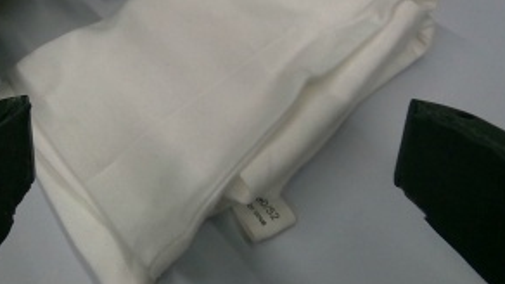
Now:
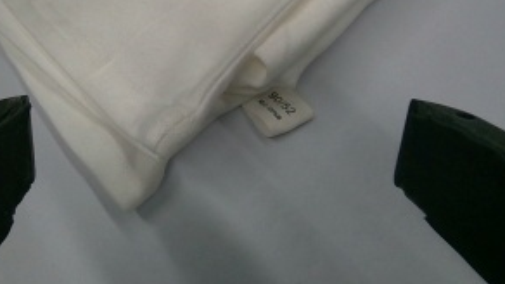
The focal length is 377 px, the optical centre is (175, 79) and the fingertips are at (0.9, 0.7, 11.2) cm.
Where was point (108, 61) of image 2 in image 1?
[110, 163]
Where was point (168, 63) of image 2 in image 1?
[165, 171]
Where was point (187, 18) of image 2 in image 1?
[184, 125]
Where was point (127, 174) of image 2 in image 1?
[125, 275]
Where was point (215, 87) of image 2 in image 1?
[204, 207]
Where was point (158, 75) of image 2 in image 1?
[155, 183]
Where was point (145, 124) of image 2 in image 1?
[141, 240]
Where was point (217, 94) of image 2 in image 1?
[205, 214]
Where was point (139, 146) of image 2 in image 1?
[135, 256]
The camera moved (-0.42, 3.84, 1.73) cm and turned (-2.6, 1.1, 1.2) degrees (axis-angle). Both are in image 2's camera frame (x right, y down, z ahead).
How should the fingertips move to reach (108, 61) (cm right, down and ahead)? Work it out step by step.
Match in image 1: (110, 163)
Lens distortion: small
Corrected for the turn = (110, 163) rotated by (2.6, -1.1, -1.2) degrees = (105, 147)
Parallax in y = 147 - 61 = 86 px
Pixels from centre = 147 - 79 = 68 px
Depth = (focal length × move down - pixels from centre × move ahead) / parallax = (377 × 3.84 - 68 × 1.73) / 86 = (1447.68 - 117.64) / 86 = 1330.04 / 86 = 15.5 cm
Right of the camera = (x - centre x) × depth / focal length = (108 - 175) × 15.5 / 377 = -2.8 cm
Down from the camera = (y - centre y) × depth / focal length = (61 - 79) × 15.5 / 377 = -0.7 cm
Offset = (right, down, depth) - fingertips = (-2.8, -0.7, 15.5) - (0.9, 0.7, 11.2) = (-3.7, -1.4, 4.3) cm
Would closing now pinch that exact spot? no
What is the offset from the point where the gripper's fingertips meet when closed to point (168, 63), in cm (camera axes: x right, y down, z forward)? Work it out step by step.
Match in image 1: (165, 171)
Lens distortion: small
Corrected for the turn = (165, 171) rotated by (2.6, -1.1, -1.2) degrees = (160, 153)
Parallax in y = 153 - 63 = 90 px
Pixels from centre = 153 - 79 = 74 px
Depth = (focal length × move down - pixels from centre × move ahead) / parallax = (377 × 3.84 - 74 × 1.73) / 90 = (1447.68 - 128.02) / 90 = 1319.66 / 90 = 14.7 cm
Right of the camera = (x - centre x) × depth / focal length = (168 - 175) × 14.7 / 377 = -0.3 cm
Down from the camera = (y - centre y) × depth / focal length = (63 - 79) × 14.7 / 377 = -0.6 cm
Offset = (right, down, depth) - fingertips = (-0.3, -0.6, 14.7) - (0.9, 0.7, 11.2) = (-1.2, -1.3, 3.5) cm
Would closing now pinch that exact spot? no
